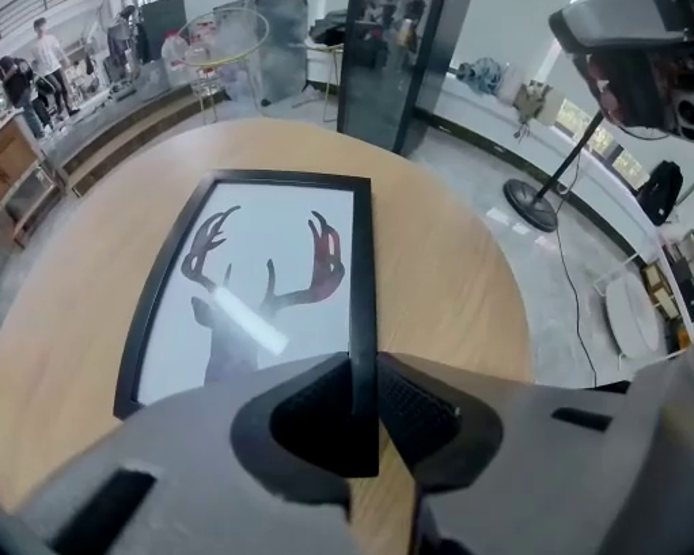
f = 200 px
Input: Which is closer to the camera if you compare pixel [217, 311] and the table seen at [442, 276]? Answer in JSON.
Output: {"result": "pixel [217, 311]"}
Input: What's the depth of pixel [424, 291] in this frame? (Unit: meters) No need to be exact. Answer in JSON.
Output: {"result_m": 0.14}
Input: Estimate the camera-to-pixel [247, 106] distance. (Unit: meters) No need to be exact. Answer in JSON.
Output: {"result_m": 1.24}
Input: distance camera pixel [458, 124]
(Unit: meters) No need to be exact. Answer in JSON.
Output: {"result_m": 1.15}
